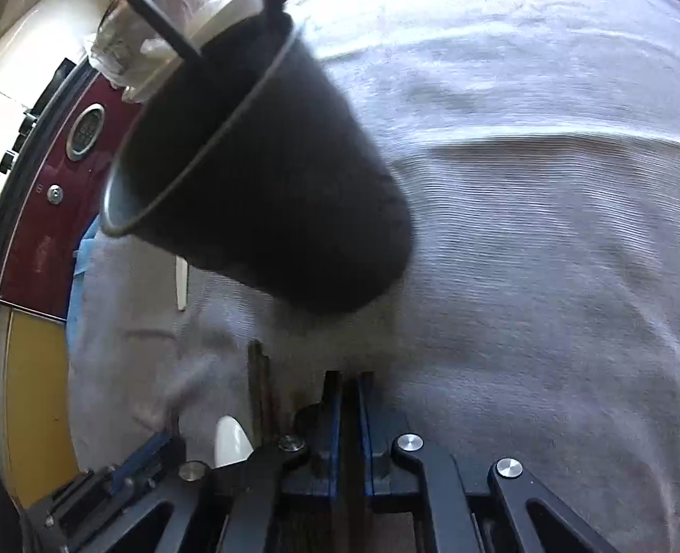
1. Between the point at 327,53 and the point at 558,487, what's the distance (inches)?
12.5in
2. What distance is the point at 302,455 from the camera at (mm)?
75mm
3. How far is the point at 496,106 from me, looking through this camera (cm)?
13.9cm
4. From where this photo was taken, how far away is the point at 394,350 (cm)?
12.8cm
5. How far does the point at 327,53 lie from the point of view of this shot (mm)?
223mm
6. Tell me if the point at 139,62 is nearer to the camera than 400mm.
yep
